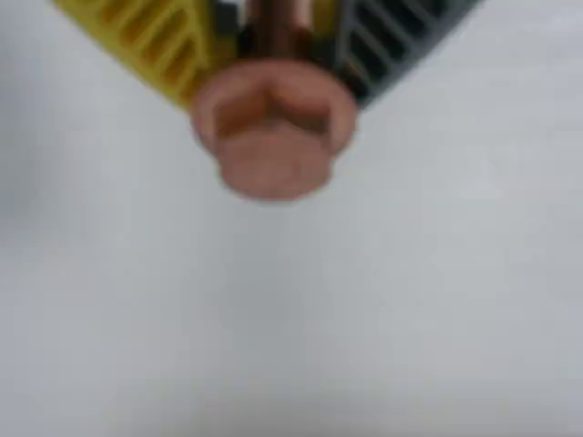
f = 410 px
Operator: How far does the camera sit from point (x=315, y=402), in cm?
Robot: 26.7 cm.
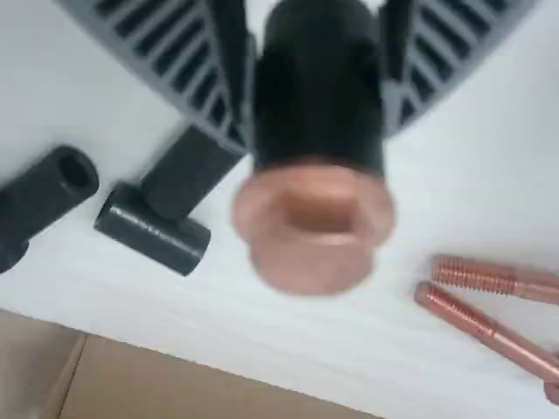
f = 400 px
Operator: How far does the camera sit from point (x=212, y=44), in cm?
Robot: 10.5 cm.
